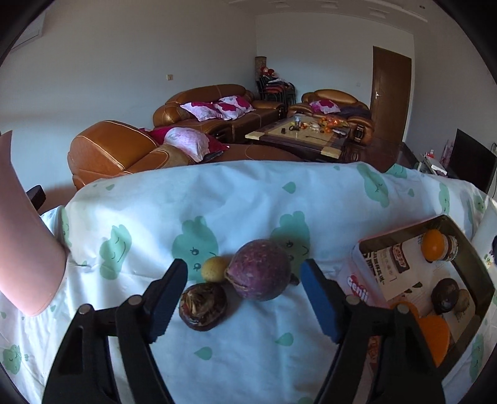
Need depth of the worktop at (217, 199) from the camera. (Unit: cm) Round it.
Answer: 18 cm.
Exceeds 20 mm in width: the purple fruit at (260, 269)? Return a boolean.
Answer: True
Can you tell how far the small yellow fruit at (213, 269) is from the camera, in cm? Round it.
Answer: 16 cm.
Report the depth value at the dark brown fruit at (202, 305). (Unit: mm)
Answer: 126 mm.
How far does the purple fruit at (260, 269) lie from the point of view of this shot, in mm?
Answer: 124 mm.
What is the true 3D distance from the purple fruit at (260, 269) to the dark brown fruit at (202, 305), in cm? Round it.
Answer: 5 cm.
